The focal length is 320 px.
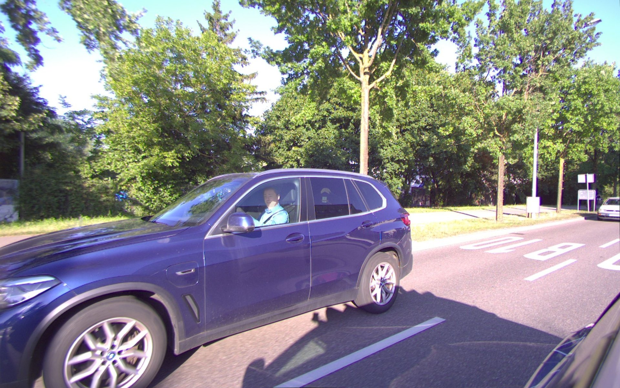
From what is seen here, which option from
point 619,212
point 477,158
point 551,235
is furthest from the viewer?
point 477,158

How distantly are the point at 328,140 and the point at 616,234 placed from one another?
1579 cm

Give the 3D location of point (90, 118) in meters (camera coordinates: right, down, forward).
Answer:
(-11.97, -3.86, 17.81)

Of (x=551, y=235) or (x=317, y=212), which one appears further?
(x=551, y=235)

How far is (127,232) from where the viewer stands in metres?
2.89

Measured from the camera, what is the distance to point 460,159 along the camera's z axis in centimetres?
2777

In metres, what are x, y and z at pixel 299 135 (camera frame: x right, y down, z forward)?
(-0.46, -3.66, 22.22)

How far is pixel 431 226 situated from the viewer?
12.5 meters

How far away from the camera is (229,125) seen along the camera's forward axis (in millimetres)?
16723

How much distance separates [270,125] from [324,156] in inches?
232

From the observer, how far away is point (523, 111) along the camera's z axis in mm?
13939

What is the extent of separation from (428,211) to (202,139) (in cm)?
1355

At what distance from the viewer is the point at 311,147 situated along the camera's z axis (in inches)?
847

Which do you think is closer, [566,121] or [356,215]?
[356,215]

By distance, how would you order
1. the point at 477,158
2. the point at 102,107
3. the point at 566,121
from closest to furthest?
the point at 102,107, the point at 566,121, the point at 477,158

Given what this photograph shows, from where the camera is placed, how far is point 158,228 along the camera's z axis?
2863 mm

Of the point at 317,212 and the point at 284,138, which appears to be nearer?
the point at 317,212

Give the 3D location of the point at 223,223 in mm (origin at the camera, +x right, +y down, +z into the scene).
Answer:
(-783, 305, 3071)

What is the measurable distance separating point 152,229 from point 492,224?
45.3 feet

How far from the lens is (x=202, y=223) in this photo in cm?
286

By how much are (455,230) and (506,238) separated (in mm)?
1519

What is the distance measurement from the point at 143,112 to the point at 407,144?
17232mm

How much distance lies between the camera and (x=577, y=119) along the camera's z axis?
63.1 ft
